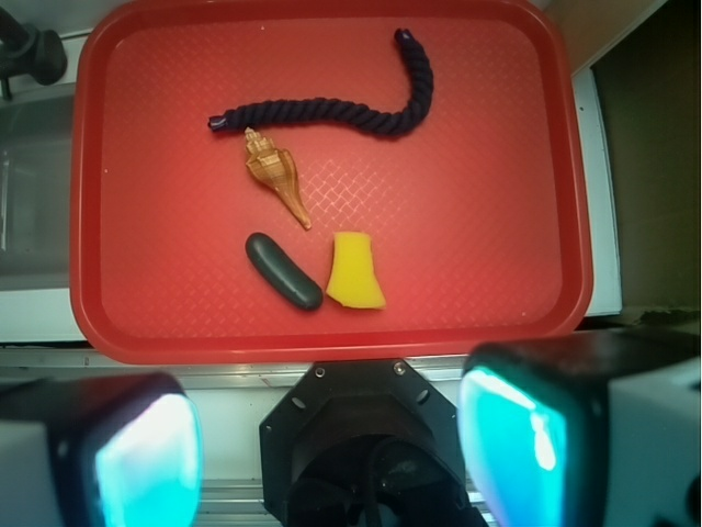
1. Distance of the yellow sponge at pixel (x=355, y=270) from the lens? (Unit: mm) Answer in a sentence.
Along the camera's viewing axis, the yellow sponge at pixel (x=355, y=270) is 273 mm out.
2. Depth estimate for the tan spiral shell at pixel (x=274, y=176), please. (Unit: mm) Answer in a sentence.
In this image, the depth of the tan spiral shell at pixel (x=274, y=176) is roughly 273 mm.
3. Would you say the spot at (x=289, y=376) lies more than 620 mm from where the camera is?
no
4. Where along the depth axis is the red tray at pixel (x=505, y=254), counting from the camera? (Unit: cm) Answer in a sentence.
In this image, the depth of the red tray at pixel (x=505, y=254) is roughly 28.8 cm.
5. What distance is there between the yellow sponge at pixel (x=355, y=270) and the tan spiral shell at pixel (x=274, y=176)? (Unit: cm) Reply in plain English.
Straight-line distance, the yellow sponge at pixel (x=355, y=270) to the tan spiral shell at pixel (x=274, y=176): 9.4 cm.
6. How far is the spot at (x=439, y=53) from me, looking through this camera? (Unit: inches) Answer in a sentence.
The spot at (x=439, y=53) appears at a camera distance of 11.6 in.
